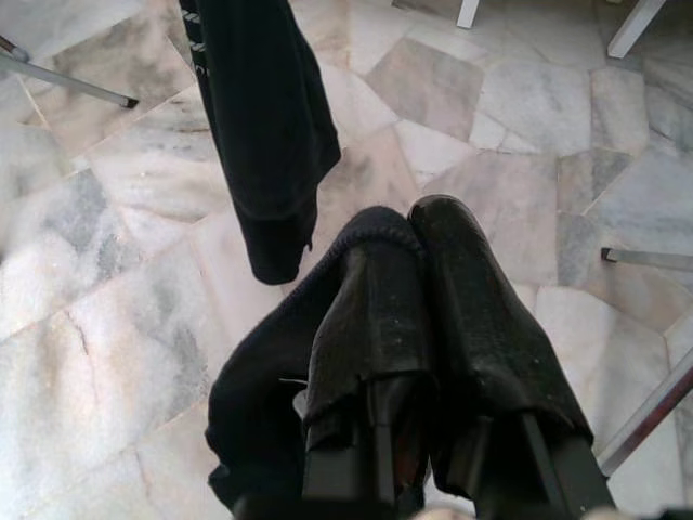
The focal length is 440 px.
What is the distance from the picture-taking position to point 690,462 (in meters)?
0.710

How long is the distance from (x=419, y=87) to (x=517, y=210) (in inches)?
15.45

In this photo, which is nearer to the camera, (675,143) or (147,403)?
(147,403)

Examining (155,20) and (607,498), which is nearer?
(607,498)

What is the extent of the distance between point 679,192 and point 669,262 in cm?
18.7

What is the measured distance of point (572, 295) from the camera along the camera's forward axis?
0.831 meters

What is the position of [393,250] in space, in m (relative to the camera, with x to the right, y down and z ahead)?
(0.008, -0.001, 0.075)

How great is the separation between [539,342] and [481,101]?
1094 mm

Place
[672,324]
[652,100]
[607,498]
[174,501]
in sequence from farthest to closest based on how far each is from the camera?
[652,100] > [672,324] > [174,501] > [607,498]

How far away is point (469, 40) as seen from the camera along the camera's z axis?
115.0cm

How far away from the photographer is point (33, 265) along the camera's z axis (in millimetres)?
811

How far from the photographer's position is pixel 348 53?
3.619 ft

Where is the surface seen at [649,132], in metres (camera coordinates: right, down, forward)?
(0.714, -0.289, 1.023)

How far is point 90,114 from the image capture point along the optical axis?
982 millimetres

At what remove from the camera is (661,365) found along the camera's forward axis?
2.588 feet

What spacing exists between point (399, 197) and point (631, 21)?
2.353 feet

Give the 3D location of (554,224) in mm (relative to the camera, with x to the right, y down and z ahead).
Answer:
(431, -64, 897)

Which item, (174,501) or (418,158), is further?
(418,158)

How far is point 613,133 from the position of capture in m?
1.017

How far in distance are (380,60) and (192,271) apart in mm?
702

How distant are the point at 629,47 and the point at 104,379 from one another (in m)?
1.376

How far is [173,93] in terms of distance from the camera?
102.3 cm

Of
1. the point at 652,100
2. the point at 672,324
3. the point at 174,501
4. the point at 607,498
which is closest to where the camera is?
the point at 607,498
